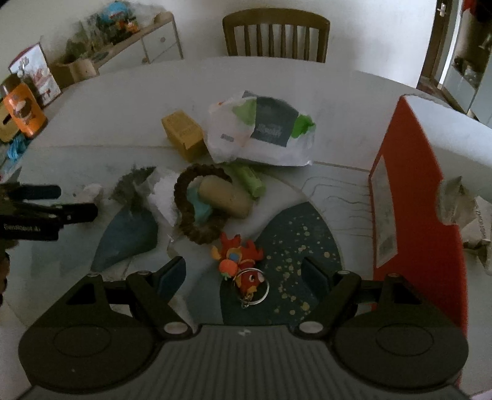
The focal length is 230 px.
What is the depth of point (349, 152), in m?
0.252
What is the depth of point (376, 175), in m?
0.201
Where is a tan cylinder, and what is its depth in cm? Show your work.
Pixel: (219, 193)
Edges: (200, 184), (250, 208)
Size in the image = sqrt((250 - 200)**2 + (208 - 184)**2) = 55 px
Physical size ~ 4.9 cm
Distance from the camera = focal length * physical size / size in the image = 230 * 4.9 / 55 = 20.5 cm
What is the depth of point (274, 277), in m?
0.181
